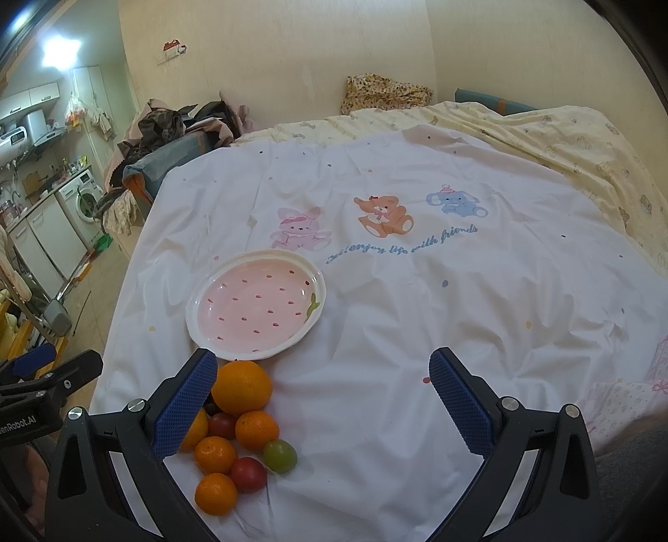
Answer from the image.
Is the camera closer to the point at column 471, row 341 than to the point at column 124, row 190?
Yes
More than 700 millimetres between the camera and the point at column 225, row 344?
No
Has the point at column 358, row 209 got more than 1000 millimetres of space between it and the camera?
No
Report the depth difference of the point at column 425, row 255 with respect to the point at column 451, row 431.
194 millimetres
